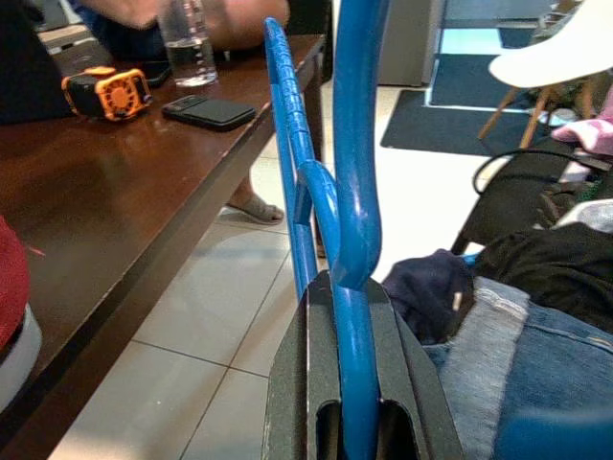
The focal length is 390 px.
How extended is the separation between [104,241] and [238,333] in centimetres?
79.2

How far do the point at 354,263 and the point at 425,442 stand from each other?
32mm

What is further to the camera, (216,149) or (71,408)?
(216,149)

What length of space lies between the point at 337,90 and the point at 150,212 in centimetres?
35.4

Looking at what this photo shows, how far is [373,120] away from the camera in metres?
0.068

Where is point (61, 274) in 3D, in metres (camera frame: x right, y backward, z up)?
(-0.203, -0.318, -0.043)

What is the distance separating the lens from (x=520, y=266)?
30.0cm

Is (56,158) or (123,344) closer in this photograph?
(123,344)

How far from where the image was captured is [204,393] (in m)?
0.958

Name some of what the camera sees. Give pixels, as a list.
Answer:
- wooden table (105, 210)

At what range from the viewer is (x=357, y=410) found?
0.217 feet

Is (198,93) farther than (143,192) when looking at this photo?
Yes

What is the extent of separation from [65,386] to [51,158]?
328 mm

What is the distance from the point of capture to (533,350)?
20.5 centimetres

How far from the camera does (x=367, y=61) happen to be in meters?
0.064

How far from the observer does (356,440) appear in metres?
0.066

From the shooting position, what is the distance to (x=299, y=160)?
0.132m

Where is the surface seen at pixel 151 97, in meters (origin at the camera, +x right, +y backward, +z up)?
(-0.253, -0.630, 0.206)
